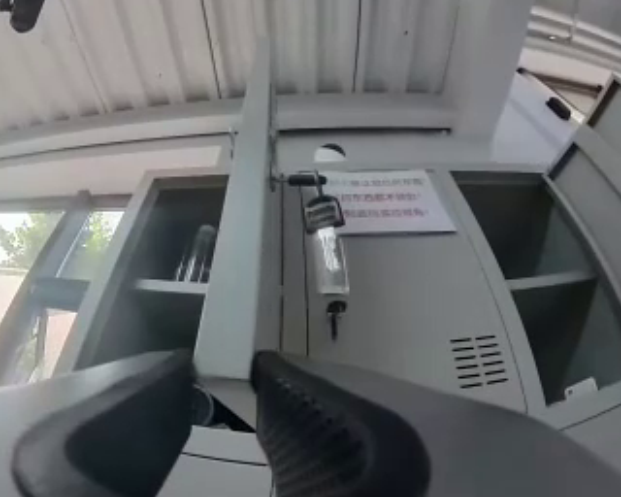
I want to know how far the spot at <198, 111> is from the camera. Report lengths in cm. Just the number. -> 130.6
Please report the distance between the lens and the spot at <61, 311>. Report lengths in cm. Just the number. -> 107.2
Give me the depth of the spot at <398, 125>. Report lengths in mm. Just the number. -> 1415
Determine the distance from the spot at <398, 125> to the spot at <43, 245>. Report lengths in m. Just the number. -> 1.951
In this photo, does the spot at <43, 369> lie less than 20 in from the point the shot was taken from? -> No
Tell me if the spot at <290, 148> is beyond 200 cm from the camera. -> No
